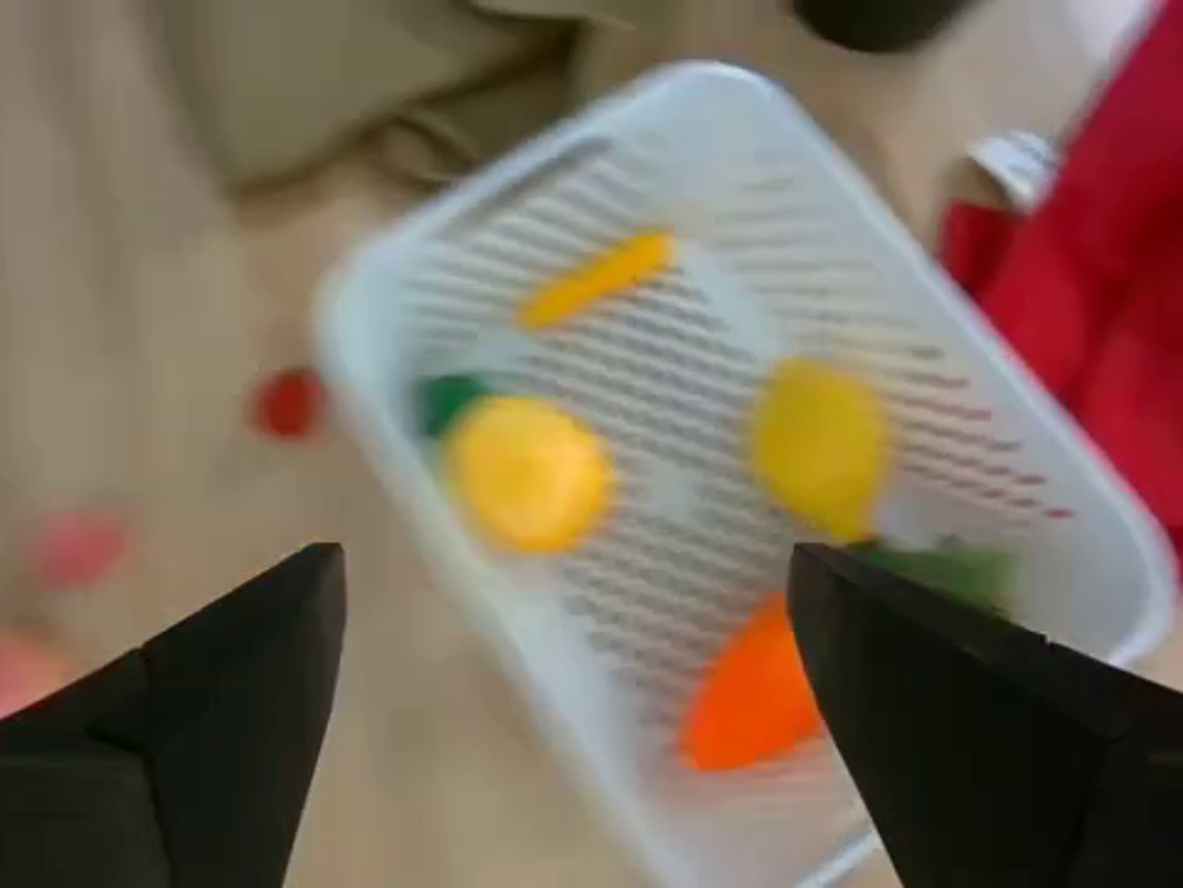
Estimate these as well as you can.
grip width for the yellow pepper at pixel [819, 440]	4.4 centimeters
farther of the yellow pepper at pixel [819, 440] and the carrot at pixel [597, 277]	The carrot
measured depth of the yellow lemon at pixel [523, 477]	24.9 centimeters
